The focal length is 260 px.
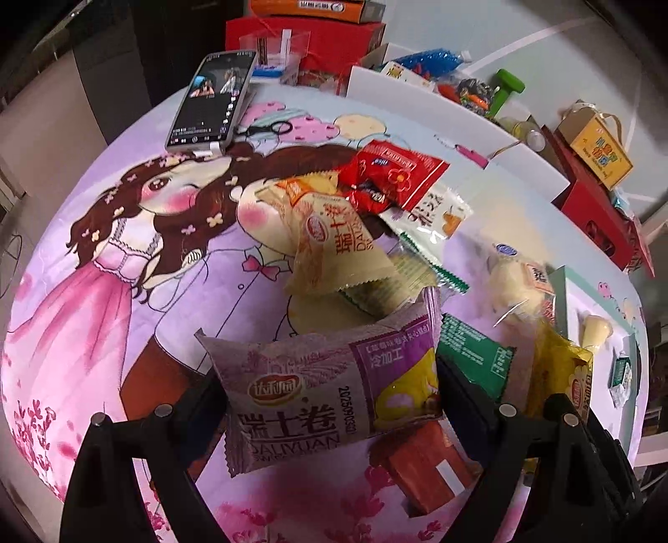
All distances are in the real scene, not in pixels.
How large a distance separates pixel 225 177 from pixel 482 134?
0.361 meters

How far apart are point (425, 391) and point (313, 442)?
0.045 meters

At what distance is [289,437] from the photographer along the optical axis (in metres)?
0.079

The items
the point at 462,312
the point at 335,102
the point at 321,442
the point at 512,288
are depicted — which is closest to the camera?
the point at 321,442

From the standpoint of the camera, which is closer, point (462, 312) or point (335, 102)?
point (462, 312)

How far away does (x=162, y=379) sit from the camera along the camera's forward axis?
136mm

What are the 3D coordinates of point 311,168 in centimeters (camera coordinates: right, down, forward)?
(-1.9, -10.8, 21.6)

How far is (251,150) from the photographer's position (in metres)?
0.220

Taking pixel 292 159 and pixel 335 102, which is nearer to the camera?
pixel 292 159

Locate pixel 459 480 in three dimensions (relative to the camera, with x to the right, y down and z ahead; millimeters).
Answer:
(79, 119, 111)

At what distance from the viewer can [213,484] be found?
0.378ft

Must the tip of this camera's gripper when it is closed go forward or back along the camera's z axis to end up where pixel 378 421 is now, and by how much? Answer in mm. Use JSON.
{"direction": "back", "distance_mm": 47}

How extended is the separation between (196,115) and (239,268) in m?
0.195

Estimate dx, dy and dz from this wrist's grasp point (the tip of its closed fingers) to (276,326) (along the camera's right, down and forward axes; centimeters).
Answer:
(-3.5, -1.0, 2.9)

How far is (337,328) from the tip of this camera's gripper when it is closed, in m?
0.035

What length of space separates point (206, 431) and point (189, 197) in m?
0.181

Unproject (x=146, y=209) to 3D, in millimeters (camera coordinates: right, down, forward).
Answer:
(-159, -66, 171)

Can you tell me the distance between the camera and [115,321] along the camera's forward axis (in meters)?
0.142

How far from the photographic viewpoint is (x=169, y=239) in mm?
170

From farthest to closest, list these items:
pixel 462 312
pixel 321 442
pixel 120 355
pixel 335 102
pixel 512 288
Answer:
pixel 335 102 → pixel 462 312 → pixel 512 288 → pixel 120 355 → pixel 321 442

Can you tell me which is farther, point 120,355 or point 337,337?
point 120,355

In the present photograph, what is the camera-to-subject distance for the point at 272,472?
0.413 ft

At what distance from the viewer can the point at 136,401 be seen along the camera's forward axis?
0.125m

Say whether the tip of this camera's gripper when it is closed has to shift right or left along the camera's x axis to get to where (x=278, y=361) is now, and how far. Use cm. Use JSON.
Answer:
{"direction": "left", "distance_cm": 1.8}

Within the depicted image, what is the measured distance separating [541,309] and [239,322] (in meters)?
0.232

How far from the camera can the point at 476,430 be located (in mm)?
66

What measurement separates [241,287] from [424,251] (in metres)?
0.141
